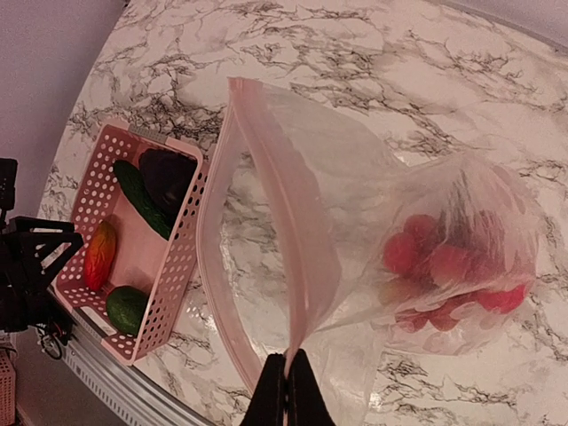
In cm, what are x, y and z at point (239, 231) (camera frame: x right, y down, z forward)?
(-4.8, 2.7, 39.4)

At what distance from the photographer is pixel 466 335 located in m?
0.276

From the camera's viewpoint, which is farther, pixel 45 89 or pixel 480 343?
pixel 45 89

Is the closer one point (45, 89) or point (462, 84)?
point (462, 84)

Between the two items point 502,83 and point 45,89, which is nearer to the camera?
point 502,83

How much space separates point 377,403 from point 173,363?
294 millimetres

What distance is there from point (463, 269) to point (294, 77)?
32.1 centimetres

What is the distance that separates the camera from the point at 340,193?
1.068 feet

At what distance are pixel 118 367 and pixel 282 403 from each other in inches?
20.33

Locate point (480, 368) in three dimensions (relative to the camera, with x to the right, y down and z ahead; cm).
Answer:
(24.4, 18.9, 27.6)

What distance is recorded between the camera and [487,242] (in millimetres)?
268

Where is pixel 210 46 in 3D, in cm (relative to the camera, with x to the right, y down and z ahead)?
(-11.0, -27.3, 45.3)

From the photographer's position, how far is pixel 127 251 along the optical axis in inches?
17.73

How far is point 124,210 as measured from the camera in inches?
18.16

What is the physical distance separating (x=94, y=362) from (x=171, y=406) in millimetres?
190

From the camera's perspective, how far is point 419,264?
29.2cm

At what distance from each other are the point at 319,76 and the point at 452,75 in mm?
179

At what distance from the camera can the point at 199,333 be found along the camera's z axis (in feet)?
1.296

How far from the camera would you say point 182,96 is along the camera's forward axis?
457 millimetres

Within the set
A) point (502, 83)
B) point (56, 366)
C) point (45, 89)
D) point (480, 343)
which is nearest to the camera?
point (480, 343)

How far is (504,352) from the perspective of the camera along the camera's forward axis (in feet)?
0.879

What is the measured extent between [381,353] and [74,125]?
0.708 metres

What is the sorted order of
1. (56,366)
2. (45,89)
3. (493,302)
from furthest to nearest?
(45,89) > (56,366) > (493,302)
